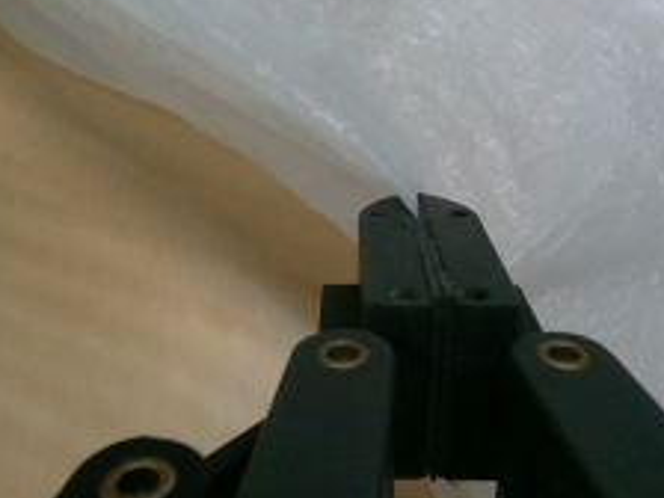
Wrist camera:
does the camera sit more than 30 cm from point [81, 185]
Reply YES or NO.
NO
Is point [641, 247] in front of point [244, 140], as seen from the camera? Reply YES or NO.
YES
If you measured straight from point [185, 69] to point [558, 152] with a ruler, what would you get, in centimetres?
9.7
